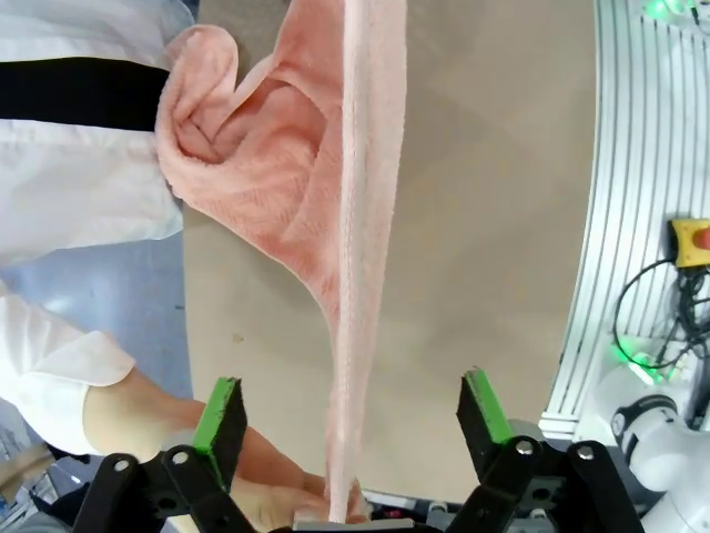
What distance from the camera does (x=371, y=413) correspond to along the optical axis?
0.609 m

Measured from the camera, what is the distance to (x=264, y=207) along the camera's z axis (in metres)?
0.570

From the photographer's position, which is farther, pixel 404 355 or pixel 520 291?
pixel 404 355

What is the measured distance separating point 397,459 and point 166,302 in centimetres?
146.9

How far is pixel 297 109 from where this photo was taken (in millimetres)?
493

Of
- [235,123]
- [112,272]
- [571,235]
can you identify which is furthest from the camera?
[112,272]

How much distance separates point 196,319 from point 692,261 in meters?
0.850

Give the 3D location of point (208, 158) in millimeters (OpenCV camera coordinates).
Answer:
(-203, -160, 523)

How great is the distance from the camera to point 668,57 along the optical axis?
48.2 cm

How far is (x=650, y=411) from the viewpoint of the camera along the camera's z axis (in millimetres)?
486

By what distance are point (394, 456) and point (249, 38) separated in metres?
0.699

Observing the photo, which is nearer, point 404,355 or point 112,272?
point 404,355

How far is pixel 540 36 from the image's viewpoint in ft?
1.406

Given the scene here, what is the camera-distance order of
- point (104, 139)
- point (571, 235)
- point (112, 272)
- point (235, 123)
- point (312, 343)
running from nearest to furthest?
point (104, 139) < point (571, 235) < point (235, 123) < point (312, 343) < point (112, 272)

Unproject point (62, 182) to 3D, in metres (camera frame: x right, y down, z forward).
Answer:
(-0.356, -0.111, 0.394)

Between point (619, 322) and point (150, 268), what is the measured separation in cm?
180.5

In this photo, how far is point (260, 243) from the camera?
571 mm

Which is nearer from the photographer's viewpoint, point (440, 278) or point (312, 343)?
point (440, 278)

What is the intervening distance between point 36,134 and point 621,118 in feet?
2.764

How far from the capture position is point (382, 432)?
2.015ft

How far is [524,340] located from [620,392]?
256mm

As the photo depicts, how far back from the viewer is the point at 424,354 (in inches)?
22.32

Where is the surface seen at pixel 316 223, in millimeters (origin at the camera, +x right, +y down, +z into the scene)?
(-51, -69, 556)
